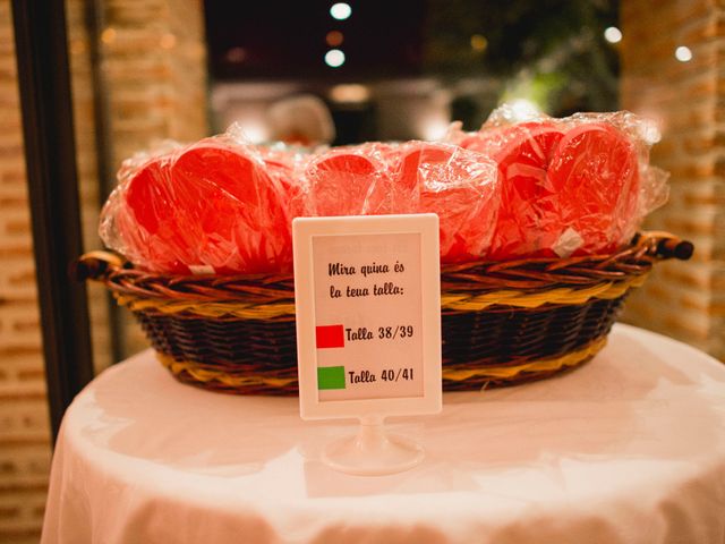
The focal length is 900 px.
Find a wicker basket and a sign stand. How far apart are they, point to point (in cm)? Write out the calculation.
Wicker basket: pixel (471, 300), depth ≈ 82.1 cm
Sign stand: pixel (367, 332), depth ≈ 72.3 cm
Gap in the image plane ≈ 9.9 cm
Depth gap = 82.1 - 72.3 = 9.8 cm
Total distance = sqrt(gap in the image plane^2 + depth gap^2) = sqrt(9.9^2 + 9.8^2) = 13.9 cm
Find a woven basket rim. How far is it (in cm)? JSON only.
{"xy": [450, 273], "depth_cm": 81.8}
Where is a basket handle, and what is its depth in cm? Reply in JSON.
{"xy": [95, 265], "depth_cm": 92.4}
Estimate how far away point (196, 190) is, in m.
0.845
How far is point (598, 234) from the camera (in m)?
0.875
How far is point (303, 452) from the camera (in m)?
0.766
